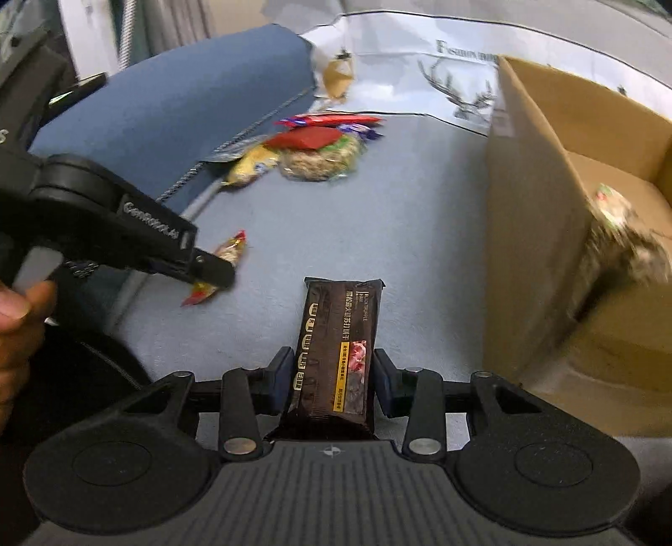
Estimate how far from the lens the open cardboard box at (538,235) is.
112 mm
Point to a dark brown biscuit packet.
(336,336)
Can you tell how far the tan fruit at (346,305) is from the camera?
No tan fruit in view, so I can't say.
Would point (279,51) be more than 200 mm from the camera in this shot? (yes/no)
Yes
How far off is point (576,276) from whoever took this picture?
74 mm
